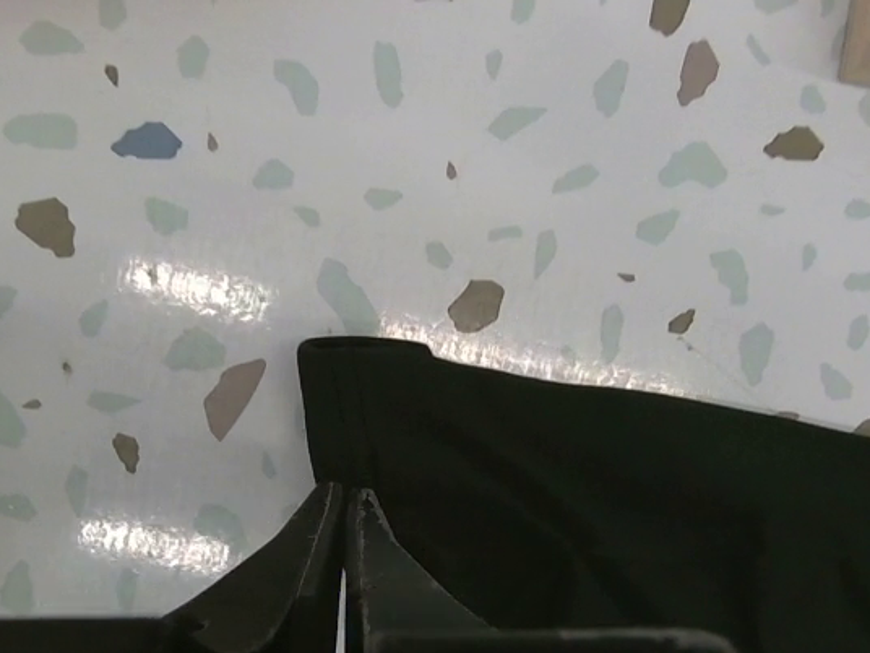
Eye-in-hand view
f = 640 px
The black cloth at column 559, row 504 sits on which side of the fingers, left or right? right
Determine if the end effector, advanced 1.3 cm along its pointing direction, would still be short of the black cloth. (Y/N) Y
